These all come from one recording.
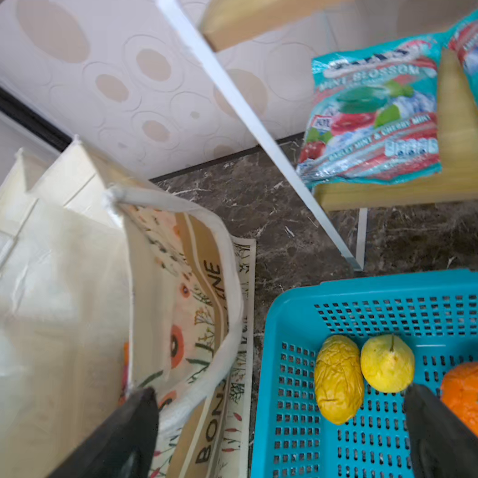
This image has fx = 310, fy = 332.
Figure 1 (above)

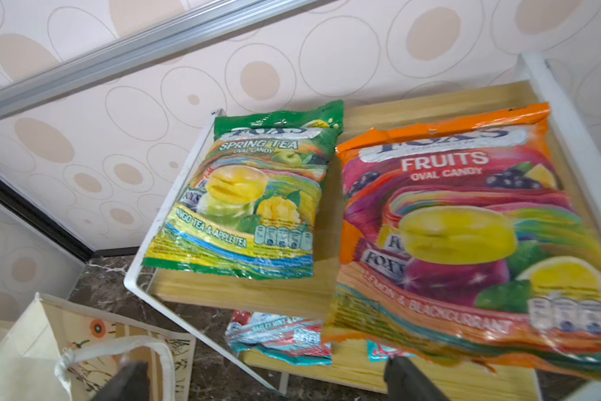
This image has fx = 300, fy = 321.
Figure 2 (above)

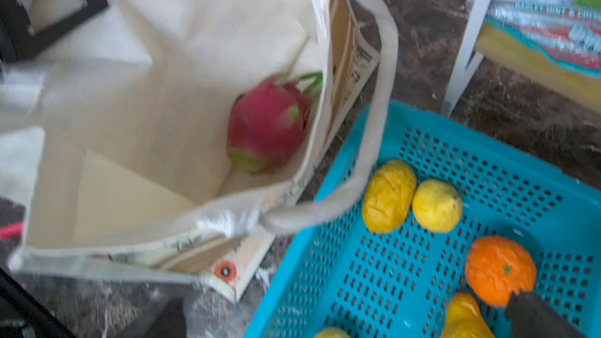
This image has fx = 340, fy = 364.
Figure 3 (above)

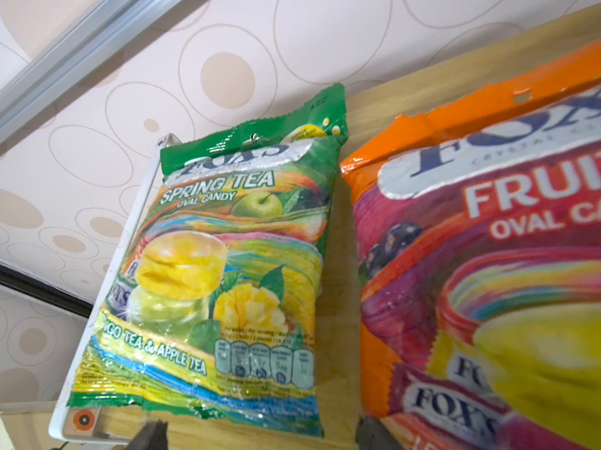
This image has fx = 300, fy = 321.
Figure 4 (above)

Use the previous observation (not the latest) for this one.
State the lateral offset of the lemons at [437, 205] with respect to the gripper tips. Right: 0.101 metres
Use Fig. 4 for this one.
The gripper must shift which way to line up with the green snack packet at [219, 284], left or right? Left
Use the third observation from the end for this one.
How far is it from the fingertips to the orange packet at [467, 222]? About 0.125 metres
